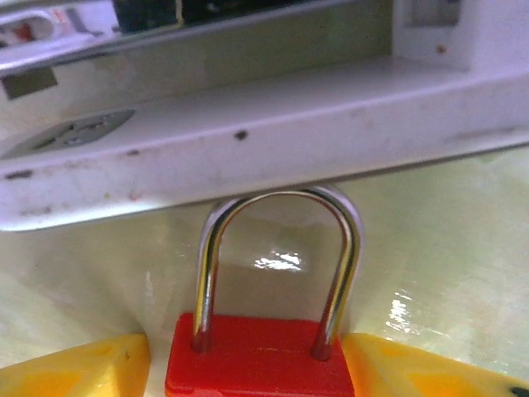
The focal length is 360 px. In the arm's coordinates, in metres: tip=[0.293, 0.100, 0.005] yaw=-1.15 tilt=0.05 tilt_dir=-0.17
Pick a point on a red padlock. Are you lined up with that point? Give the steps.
Red padlock: pixel (260, 376)
Where the gripper would land: (243, 327)
Offset right in the picture: about 0.002 m
Offset up in the picture: about 0.008 m (measured in the arm's xy plane; from this camera angle, the point appears below the landing spot)
Picture right, in the arm's axes = (cos(yaw), sin(yaw)) = (cos(-1.15), sin(-1.15)) = (0.408, -0.913)
Picture up, in the arm's axes = (-sin(yaw), cos(yaw)) = (0.913, 0.408)
Move = offset right * picture right + offset up * picture up = 0.002 * (0.408, -0.913) + 0.008 * (0.913, 0.408) = (0.008, 0.001) m
Target = tip + move = (0.293, 0.100) + (0.008, 0.001) = (0.301, 0.101) m
Distance to move = sqrt(0.008^2 + 0.001^2) = 0.008 m
Lined up (within 0.02 m)? 0.008 < 0.02, so yes
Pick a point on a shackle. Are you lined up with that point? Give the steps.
Shackle: pixel (275, 262)
Where the gripper would land: (243, 327)
Offset right in the picture: about 0.007 m
Offset up in the picture: about 0.024 m
Picture right, in the arm's axes = (cos(yaw), sin(yaw)) = (cos(-1.15), sin(-1.15)) = (0.408, -0.913)
Picture up, in the arm's axes = (-sin(yaw), cos(yaw)) = (0.913, 0.408)
Move = offset right * picture right + offset up * picture up = 0.007 * (0.408, -0.913) + 0.024 * (0.913, 0.408) = (0.025, 0.003) m
Target = tip + move = (0.293, 0.100) + (0.025, 0.003) = (0.318, 0.103) m
Distance to move = sqrt(0.025^2 + 0.003^2) = 0.025 m
Lined up (within 0.02 m)? 0.025 >= 0.02, so no
